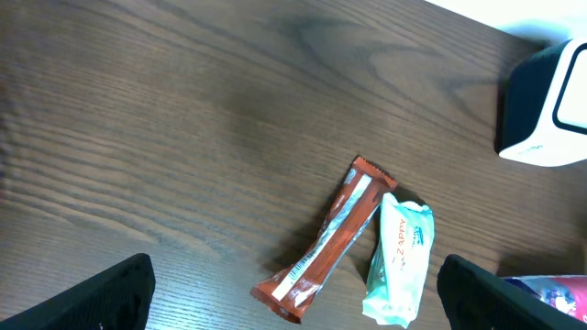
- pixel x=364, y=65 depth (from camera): 33.9cm
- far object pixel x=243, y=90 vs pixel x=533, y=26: pixel x=533, y=26
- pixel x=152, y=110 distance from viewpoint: 29.0cm
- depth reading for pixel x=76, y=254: 26.1cm
